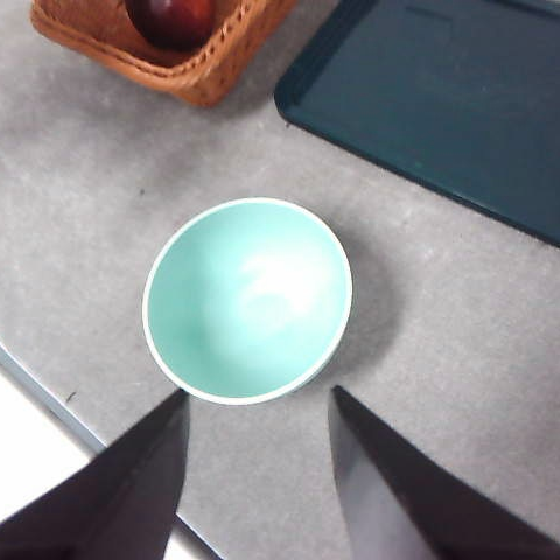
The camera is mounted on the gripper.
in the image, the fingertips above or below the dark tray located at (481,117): below
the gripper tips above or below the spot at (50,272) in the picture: below
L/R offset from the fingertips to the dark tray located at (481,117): right by 148 mm
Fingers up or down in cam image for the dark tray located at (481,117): up
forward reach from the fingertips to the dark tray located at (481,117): 260 mm
